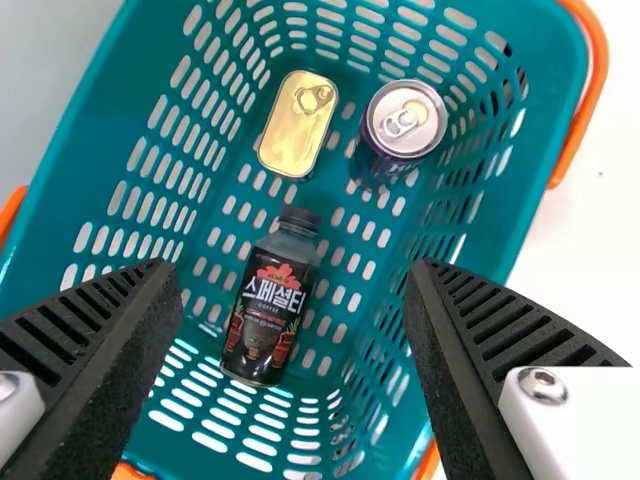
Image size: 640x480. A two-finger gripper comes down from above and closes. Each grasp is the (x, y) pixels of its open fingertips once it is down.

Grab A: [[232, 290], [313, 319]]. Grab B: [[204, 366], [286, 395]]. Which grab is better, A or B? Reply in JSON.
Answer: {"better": "A", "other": "slips"}

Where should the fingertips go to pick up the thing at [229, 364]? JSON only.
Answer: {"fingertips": [[234, 277], [319, 305]]}

